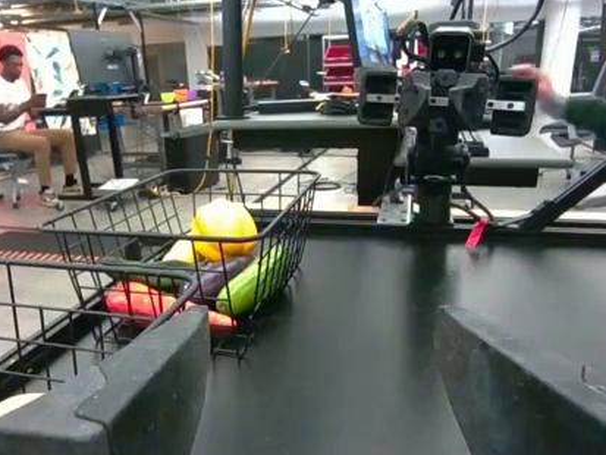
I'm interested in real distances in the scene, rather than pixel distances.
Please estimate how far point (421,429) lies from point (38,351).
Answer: Somewhere around 34.8 cm.
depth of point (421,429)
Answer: Looks like 33.5 cm.
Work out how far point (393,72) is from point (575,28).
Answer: Approximately 512.0 cm.
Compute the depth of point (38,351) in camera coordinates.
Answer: Roughly 43.1 cm.
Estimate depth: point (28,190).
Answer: The camera is 490.8 cm from point (28,190).
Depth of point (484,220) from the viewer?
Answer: Its depth is about 71.9 cm.
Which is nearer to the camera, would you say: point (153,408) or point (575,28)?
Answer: Point (153,408) is closest.
